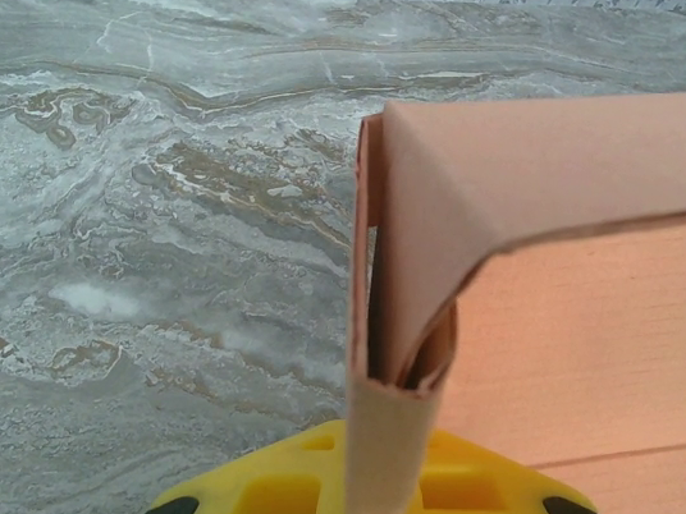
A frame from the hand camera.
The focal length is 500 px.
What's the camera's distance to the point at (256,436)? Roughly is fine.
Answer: Estimated at 171 millimeters.
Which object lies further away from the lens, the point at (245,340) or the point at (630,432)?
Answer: The point at (245,340) is further away.
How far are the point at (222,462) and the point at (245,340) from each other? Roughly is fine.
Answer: Best guess: 45 millimeters.
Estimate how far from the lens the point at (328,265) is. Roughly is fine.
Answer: Maybe 222 millimeters.
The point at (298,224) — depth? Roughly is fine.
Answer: That's 235 millimeters.
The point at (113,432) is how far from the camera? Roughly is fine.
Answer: About 165 millimeters from the camera.
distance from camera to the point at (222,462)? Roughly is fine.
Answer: About 164 millimeters from the camera.
